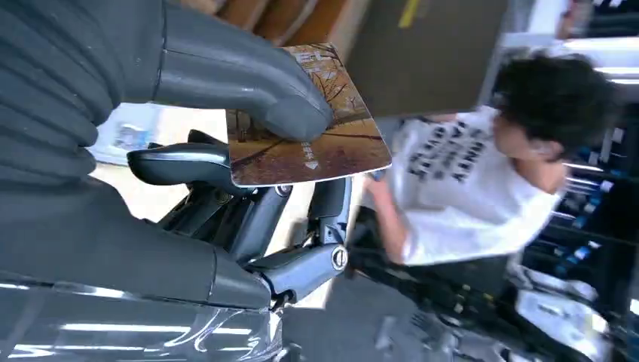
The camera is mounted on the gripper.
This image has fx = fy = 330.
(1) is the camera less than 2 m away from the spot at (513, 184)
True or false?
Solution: True.
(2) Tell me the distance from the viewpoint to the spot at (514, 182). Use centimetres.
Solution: I'd estimate 78.8 cm.
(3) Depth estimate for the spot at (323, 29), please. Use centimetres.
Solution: It's 28.4 cm away.
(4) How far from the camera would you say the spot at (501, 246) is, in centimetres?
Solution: The camera is 80.5 cm from the spot at (501, 246).
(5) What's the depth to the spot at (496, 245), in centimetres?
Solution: The depth is 80.4 cm.
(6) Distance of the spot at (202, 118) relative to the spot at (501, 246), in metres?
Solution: I'd say 0.773 m.
